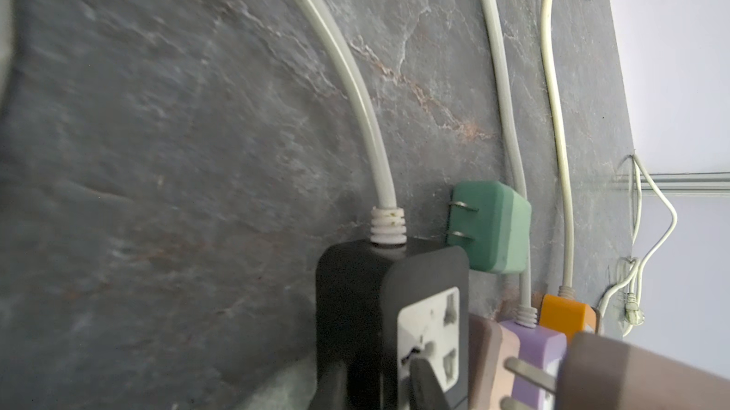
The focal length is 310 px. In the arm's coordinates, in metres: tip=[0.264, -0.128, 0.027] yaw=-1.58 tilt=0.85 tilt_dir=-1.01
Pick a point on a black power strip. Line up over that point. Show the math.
Black power strip: at (353, 285)
Spot straight below the gripper: (367, 383)
Gap right in the picture ~ -0.002 m
Gap up in the picture ~ 0.028 m
Picture right, in the arm's axes = (cos(yaw), sin(yaw)) = (cos(-1.58), sin(-1.58)) = (-0.009, -1.000)
Picture up, in the arm's axes = (-sin(yaw), cos(yaw)) = (1.000, -0.009)
Move = gap right * picture right + gap up * picture up = -0.002 * (-0.009, -1.000) + 0.028 * (1.000, -0.009) = (0.028, 0.002) m
New position = tip + move = (0.264, -0.128) + (0.028, 0.002) = (0.292, -0.126) m
Length of the move = sqrt(0.028**2 + 0.002**2) = 0.028 m
Lined up before the move (within 0.02 m)? 0.028 >= 0.02, so no
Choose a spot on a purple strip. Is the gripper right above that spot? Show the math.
Purple strip: at (541, 352)
Spot straight below the gripper: (367, 383)
Gap right in the picture ~ 0.133 m
Gap up in the picture ~ -0.036 m, after correcting for the viewing angle (in raw pixels, the point is above the landing spot)
Picture right, in the arm's axes = (cos(yaw), sin(yaw)) = (cos(-1.58), sin(-1.58)) = (-0.009, -1.000)
Picture up, in the arm's axes = (-sin(yaw), cos(yaw)) = (1.000, -0.009)
Move = gap right * picture right + gap up * picture up = 0.133 * (-0.009, -1.000) + (-0.036) * (1.000, -0.009) = (-0.037, -0.133) m
New position = tip + move = (0.264, -0.128) + (-0.037, -0.133) = (0.227, -0.261) m
Length of the move = sqrt((-0.037)**2 + (-0.133)**2) = 0.138 m
Lined up (within 0.02 m)? 0.138 >= 0.02, so no
